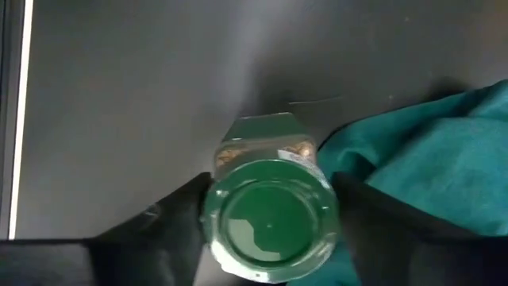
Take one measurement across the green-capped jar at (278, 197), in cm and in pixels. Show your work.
Physical size ≈ 4.1 cm
Endpoints: (204, 206), (332, 191)
Apparent size = sqrt((332 - 204)^2 + (206 - 191)^2) = 129 px
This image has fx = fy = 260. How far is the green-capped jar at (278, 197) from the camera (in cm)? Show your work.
Depth = focal length * physical size / apparent size = 260 * 4.1 / 129 = 8.3 cm
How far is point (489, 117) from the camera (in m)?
0.15
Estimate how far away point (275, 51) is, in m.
0.17
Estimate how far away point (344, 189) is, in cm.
9.2
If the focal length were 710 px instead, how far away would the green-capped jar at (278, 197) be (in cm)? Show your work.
Depth = focal length * physical size / apparent size = 710 * 4.1 / 129 = 22.6 cm
